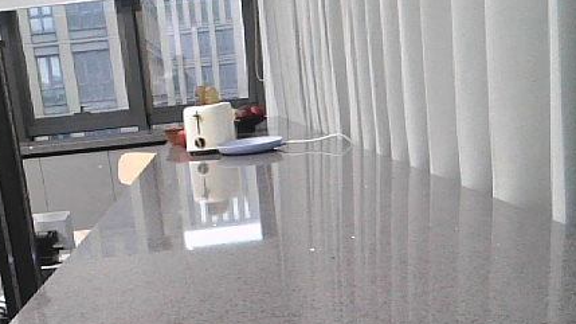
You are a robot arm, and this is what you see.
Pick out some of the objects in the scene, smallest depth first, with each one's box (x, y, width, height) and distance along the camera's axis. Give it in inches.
- blue plate: [218, 136, 65, 19]; 85.2 in
- white toaster: [183, 102, 53, 53]; 89.7 in

